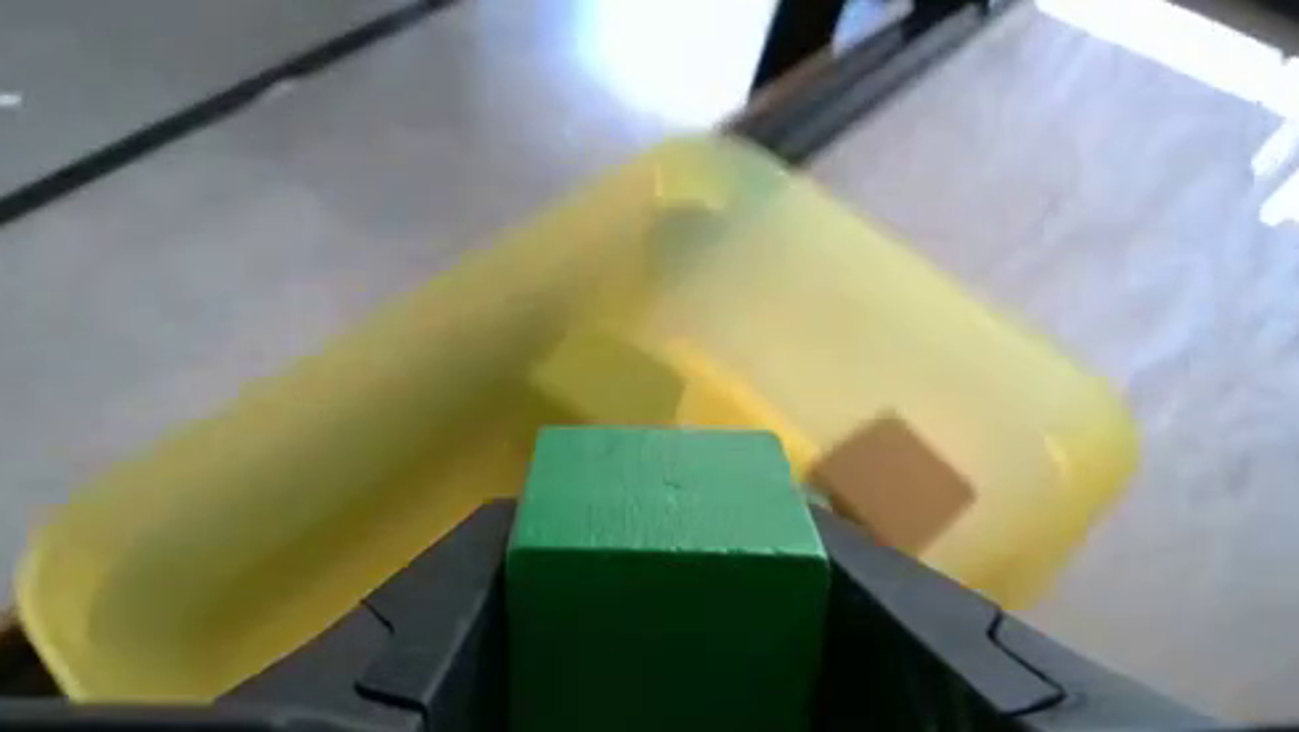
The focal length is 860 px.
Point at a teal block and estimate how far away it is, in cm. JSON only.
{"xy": [669, 568], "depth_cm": 8.2}
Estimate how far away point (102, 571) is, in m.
0.15
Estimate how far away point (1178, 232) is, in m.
0.31
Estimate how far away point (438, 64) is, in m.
1.76
